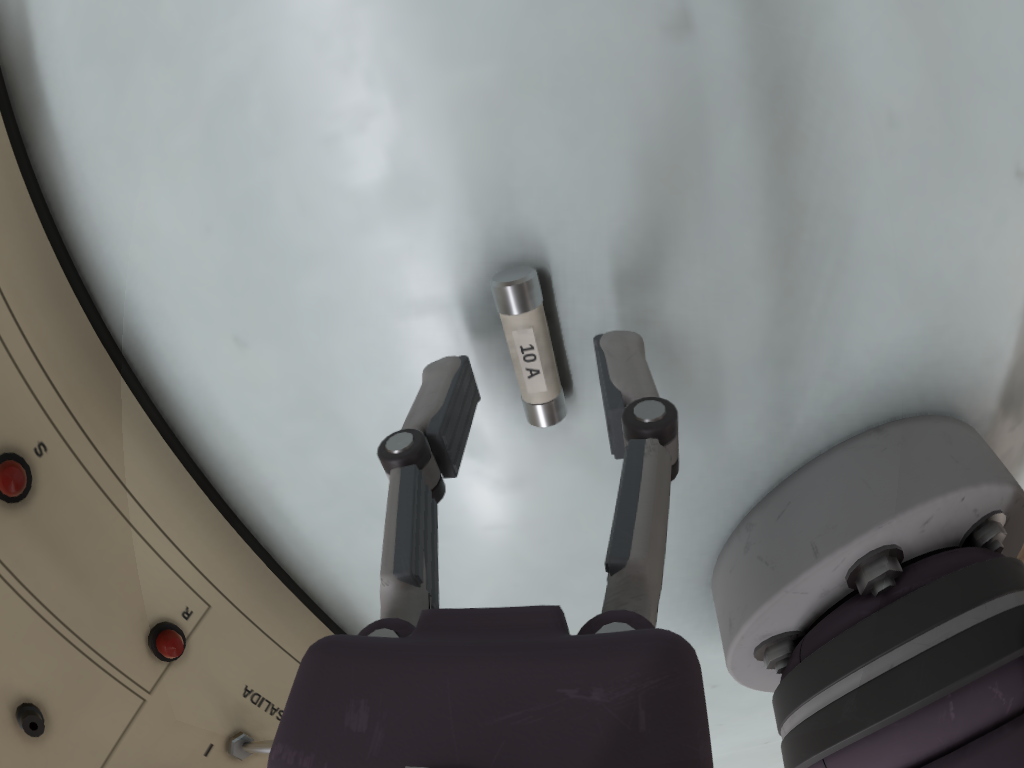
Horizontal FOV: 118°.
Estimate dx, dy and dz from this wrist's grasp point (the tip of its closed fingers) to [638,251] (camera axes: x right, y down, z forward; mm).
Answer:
(32, -43, 11)

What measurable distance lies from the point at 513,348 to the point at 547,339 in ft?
0.034

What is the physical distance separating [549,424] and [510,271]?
5.1 centimetres

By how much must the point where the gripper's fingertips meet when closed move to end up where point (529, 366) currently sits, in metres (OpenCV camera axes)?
(0.000, -0.009, 0.019)

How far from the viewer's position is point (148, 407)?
0.188 metres

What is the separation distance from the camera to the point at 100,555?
0.504 ft

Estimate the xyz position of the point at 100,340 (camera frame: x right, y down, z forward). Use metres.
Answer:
(-0.182, -0.019, 0.167)

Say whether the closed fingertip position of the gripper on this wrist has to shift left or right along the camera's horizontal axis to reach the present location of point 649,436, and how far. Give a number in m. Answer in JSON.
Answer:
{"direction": "right", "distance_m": 0.022}

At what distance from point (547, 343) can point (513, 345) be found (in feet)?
0.034

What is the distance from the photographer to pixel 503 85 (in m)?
0.117

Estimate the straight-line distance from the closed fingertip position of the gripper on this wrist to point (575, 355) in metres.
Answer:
0.037

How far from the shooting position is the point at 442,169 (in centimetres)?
13.1

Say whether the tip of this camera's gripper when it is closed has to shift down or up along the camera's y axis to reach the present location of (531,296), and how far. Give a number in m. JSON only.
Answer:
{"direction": "up", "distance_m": 0.028}

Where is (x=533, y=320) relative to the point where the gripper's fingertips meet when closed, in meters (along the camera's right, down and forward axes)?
(0.001, -0.022, 0.012)

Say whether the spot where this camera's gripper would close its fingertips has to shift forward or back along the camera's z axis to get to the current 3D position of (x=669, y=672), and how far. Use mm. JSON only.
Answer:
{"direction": "back", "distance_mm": 83}

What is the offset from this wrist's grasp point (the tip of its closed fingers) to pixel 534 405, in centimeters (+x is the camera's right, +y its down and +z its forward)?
(0.2, 0.3, 2.7)

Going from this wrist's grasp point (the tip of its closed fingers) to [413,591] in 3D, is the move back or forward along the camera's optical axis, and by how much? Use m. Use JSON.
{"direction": "back", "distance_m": 0.050}

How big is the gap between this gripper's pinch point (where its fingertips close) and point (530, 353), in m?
0.021

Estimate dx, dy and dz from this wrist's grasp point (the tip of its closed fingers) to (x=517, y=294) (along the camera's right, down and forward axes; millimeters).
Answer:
(-4, -28, 7)

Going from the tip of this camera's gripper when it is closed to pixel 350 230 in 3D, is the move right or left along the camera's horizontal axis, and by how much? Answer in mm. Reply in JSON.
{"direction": "left", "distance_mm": 55}
